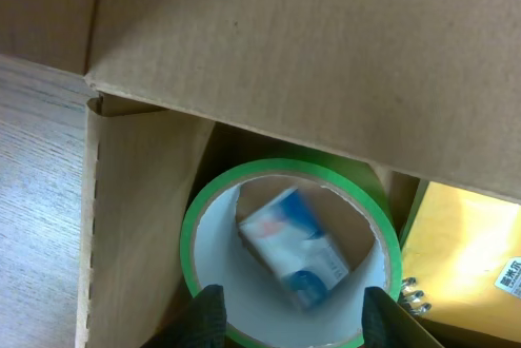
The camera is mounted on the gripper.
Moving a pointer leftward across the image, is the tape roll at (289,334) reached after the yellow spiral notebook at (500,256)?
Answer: Yes
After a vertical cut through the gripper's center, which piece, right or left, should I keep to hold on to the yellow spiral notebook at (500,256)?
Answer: Right
